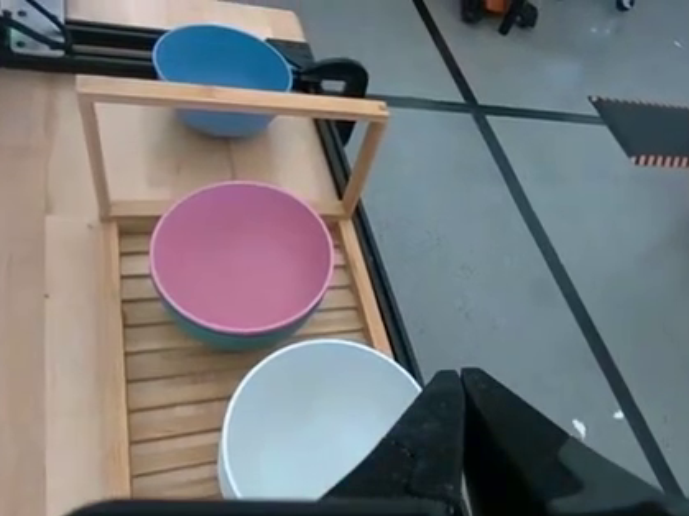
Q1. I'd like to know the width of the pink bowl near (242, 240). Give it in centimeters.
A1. Around 15 centimeters

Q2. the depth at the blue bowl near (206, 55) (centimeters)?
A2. Around 63 centimeters

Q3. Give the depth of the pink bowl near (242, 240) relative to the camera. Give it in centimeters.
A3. Around 49 centimeters

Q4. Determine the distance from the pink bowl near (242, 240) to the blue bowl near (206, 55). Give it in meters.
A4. Around 0.29 meters

